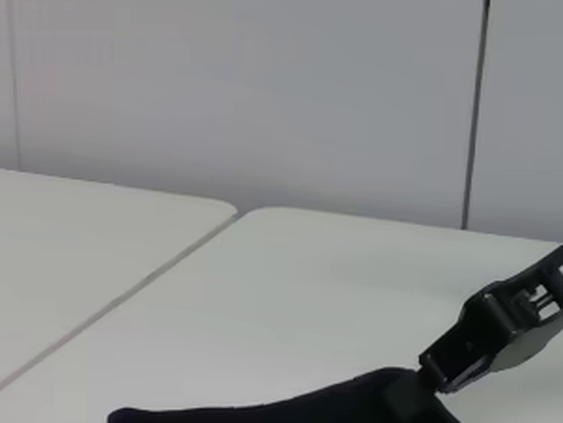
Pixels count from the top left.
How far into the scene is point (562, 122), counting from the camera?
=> approx. 84.2 cm
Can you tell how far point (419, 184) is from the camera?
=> approx. 88.3 cm
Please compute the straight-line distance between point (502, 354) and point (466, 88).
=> approx. 38.4 cm
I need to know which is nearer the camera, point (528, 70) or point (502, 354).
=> point (502, 354)
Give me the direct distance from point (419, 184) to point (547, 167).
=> approx. 9.4 cm
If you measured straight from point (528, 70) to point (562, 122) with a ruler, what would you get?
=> approx. 4.5 cm
